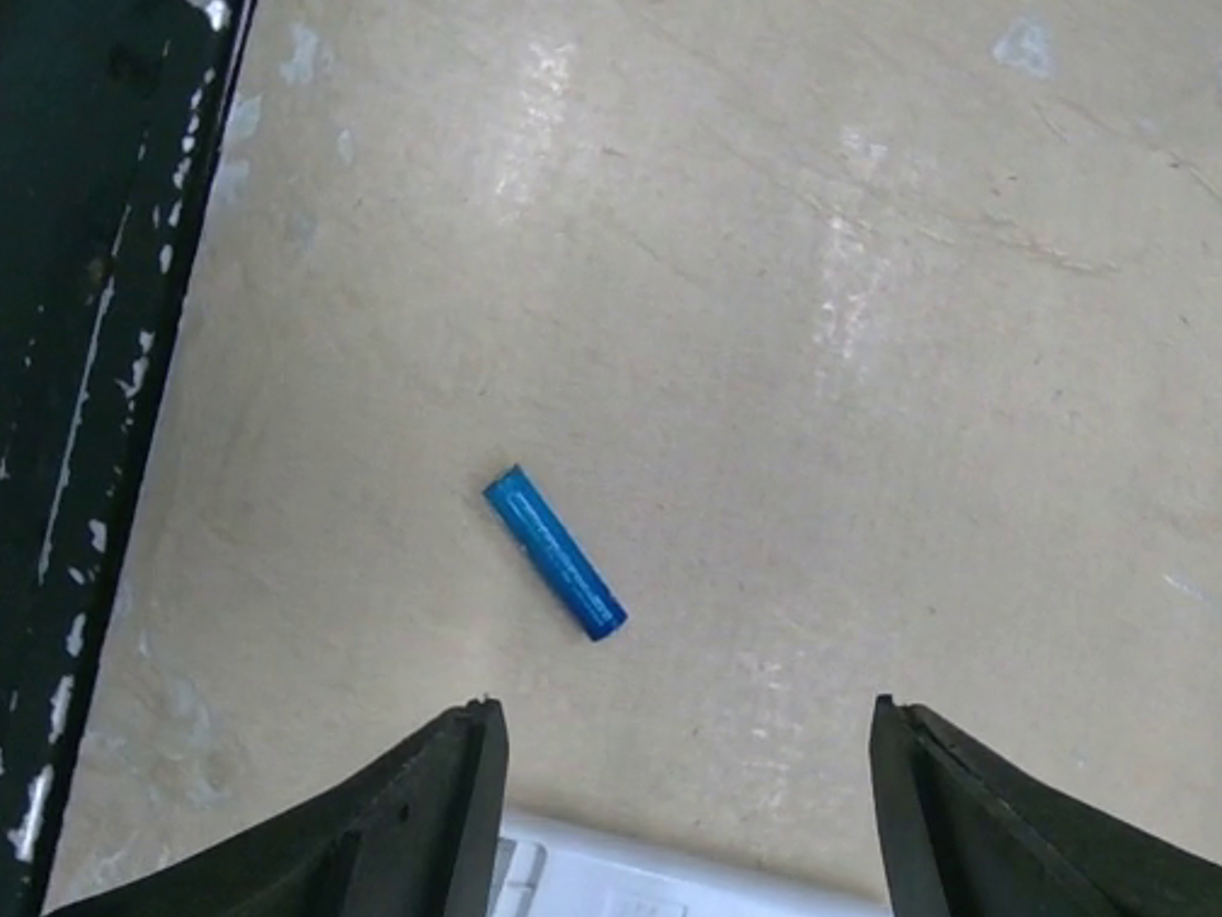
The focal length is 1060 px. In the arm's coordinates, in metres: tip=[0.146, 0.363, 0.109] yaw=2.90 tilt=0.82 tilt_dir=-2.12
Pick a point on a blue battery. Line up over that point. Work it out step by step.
Blue battery: at (515, 500)
Going straight down, the gripper lands at: (564, 607)
Offset right in the image ≈ -0.010 m
Offset up in the image ≈ 0.024 m
Image right, in the arm's axes = (cos(yaw), sin(yaw)) = (cos(2.90), sin(2.90)) = (-0.971, 0.239)
Image up, in the arm's axes = (-sin(yaw), cos(yaw)) = (-0.239, -0.971)
Move = offset right × image right + offset up × image up = -0.010 × (-0.971, 0.239) + 0.024 × (-0.239, -0.971) = (0.004, -0.026) m
New position = tip + move = (0.146, 0.363) + (0.004, -0.026) = (0.150, 0.337) m
Distance to move = √(0.004² + (-0.026)²) = 0.026 m
Lined up before the move (within 0.02 m)? 0.026 ≥ 0.02, so no
